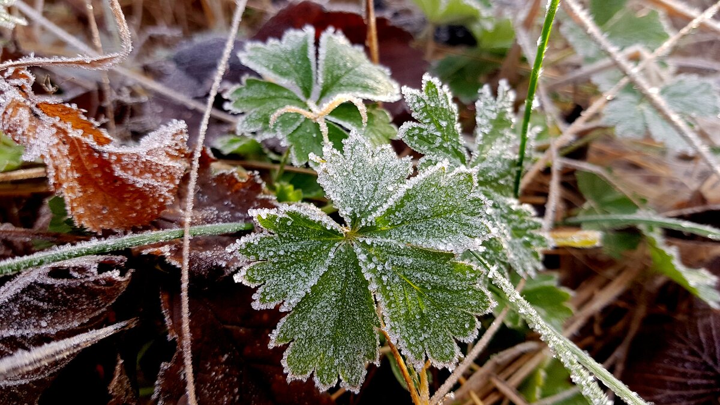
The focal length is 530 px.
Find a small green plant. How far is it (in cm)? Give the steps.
Position in the image: (312, 92)
Edges: (231, 89), (398, 98)
Span in pixels = √((398 - 231)² + (98 - 89)²) = 167 px
Actual span ≈ 3.9 cm
Depth = focal length · actual span / span in pixels = 530 · 3.9 / 167 = 12.4 cm
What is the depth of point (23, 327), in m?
0.097
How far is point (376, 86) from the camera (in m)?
0.123
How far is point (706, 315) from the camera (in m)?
0.150
